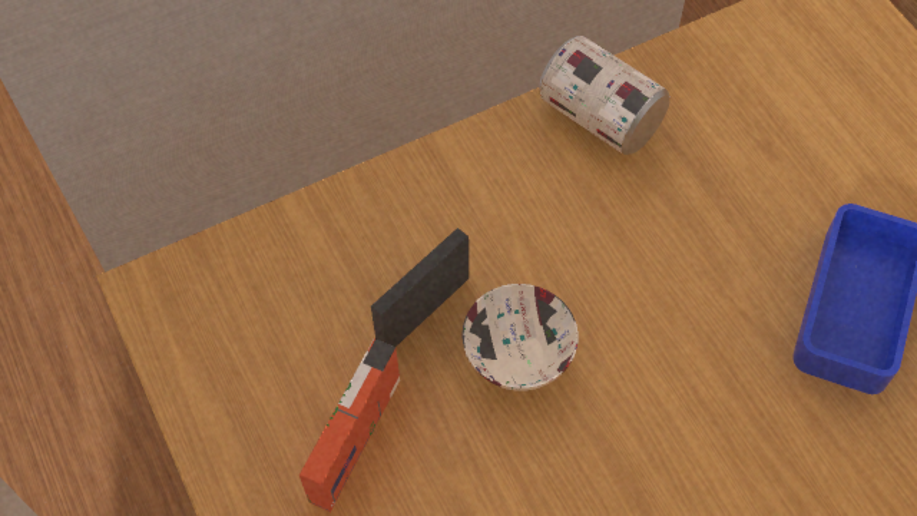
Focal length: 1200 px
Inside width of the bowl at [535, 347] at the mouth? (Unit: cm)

9.8

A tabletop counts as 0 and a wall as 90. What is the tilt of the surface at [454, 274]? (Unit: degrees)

90

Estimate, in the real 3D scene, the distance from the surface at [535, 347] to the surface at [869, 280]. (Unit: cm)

31.6

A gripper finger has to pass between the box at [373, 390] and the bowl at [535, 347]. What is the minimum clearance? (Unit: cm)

5.8

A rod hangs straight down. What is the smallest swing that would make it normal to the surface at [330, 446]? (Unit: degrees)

1

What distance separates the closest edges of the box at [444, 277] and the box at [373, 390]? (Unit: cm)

1.7

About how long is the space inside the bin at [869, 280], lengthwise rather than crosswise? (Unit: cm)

15.2

